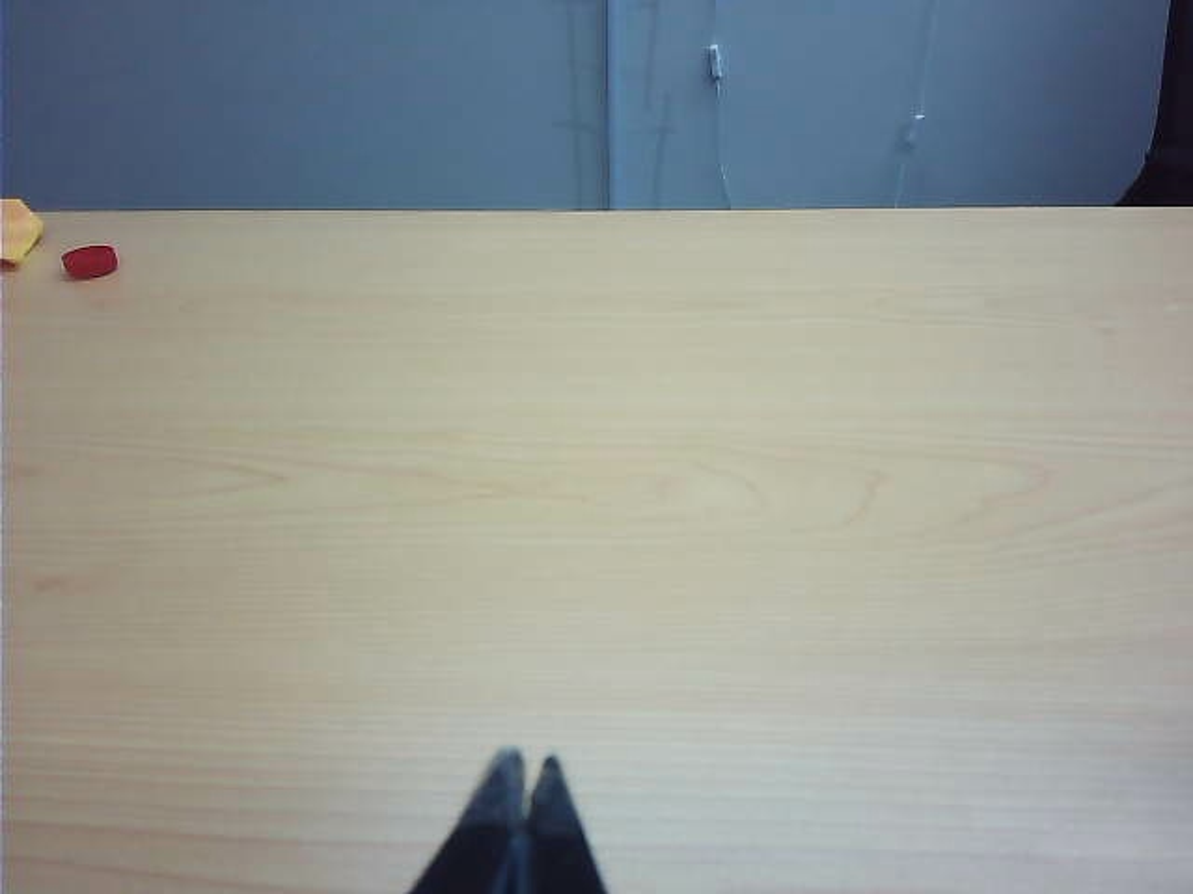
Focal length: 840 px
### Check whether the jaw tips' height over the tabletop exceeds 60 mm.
yes

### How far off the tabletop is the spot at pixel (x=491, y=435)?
approximately 0 mm

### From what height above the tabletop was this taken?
approximately 216 mm

